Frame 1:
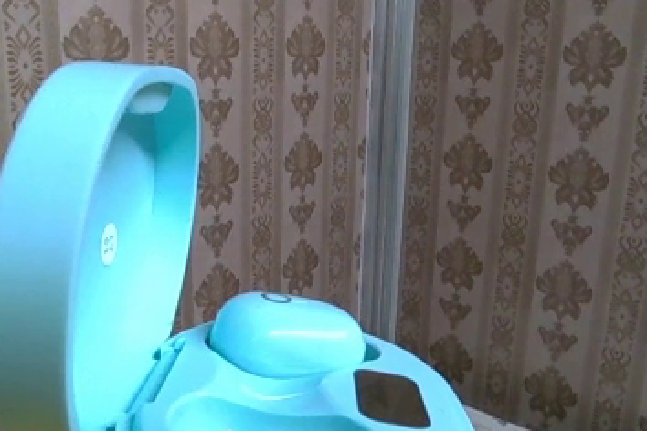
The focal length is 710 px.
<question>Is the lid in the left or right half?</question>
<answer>left</answer>
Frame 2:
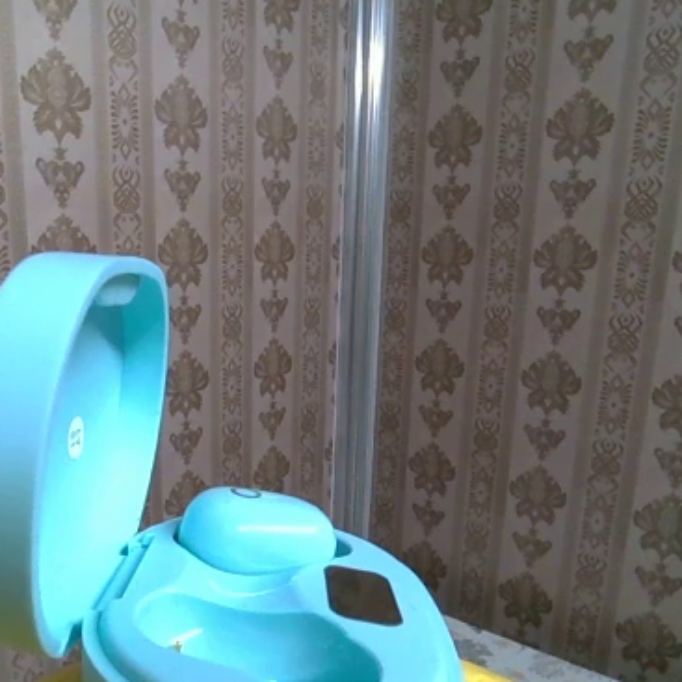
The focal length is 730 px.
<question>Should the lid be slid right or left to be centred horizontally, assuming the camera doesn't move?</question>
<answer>right</answer>
